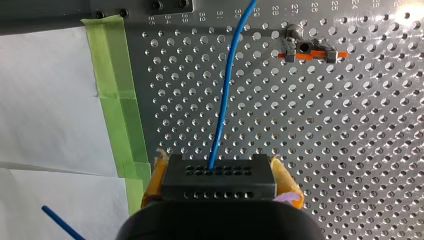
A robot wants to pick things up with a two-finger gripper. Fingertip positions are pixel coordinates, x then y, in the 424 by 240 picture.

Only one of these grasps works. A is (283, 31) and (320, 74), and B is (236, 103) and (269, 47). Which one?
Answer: A

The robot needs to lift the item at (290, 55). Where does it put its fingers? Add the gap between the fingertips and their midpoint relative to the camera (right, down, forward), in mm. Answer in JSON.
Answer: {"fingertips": [[307, 72], [313, 25]], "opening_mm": 31, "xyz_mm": [65, -53, 203]}

